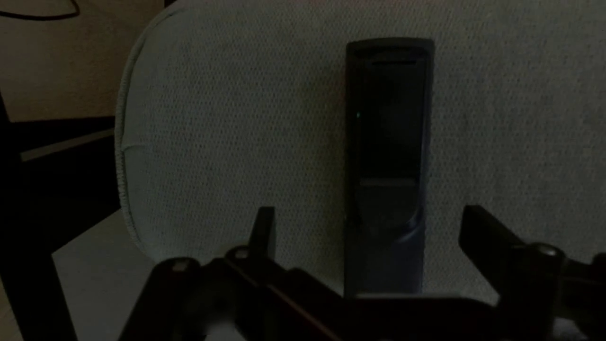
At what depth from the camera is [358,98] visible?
8.25 inches

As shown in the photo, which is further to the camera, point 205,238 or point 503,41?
point 205,238

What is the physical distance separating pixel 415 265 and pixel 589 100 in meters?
0.15

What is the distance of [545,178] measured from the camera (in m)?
0.22

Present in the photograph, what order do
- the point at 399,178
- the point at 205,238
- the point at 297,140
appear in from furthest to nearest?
the point at 205,238
the point at 297,140
the point at 399,178

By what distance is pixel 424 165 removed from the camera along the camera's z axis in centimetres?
21.4

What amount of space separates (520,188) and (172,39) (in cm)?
26.5

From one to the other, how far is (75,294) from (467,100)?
1466mm

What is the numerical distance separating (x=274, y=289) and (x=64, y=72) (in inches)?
44.18

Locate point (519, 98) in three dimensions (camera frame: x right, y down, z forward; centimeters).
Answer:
(13.4, -4.6, 21.7)

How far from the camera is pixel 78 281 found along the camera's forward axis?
123.3 centimetres

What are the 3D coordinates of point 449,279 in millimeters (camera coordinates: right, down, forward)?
(104, 77, 251)

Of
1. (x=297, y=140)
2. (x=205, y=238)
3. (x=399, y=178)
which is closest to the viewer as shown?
(x=399, y=178)

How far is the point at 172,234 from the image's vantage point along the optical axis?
0.27 meters

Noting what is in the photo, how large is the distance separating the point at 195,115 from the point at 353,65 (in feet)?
0.37

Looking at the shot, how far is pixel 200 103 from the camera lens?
0.24 m

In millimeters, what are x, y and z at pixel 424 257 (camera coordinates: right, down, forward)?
(84, 60, 245)

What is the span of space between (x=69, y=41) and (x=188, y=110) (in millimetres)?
924

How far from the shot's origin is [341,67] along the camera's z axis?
23.2 centimetres

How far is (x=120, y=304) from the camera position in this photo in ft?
4.07

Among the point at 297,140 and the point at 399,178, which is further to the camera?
the point at 297,140

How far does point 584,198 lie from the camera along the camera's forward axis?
219mm

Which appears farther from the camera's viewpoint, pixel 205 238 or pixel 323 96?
pixel 205 238
